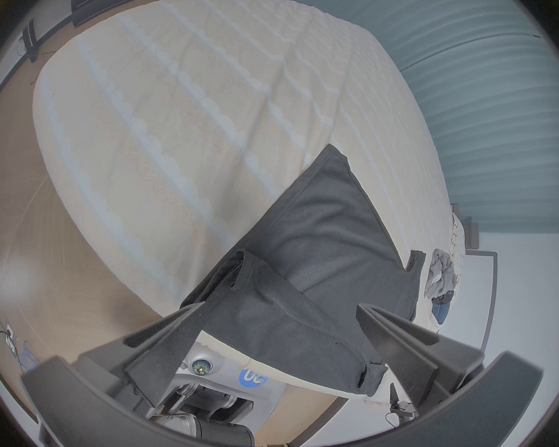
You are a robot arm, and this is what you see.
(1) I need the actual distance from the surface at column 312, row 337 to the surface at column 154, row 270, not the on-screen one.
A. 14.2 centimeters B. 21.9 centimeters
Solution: B
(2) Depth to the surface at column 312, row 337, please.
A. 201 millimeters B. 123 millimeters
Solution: A
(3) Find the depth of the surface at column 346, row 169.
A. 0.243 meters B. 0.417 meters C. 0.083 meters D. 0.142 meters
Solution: A
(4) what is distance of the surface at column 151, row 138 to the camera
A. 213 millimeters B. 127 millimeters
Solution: B
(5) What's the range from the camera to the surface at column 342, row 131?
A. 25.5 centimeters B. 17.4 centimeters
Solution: A
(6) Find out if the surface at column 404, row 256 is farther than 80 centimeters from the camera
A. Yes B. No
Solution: B
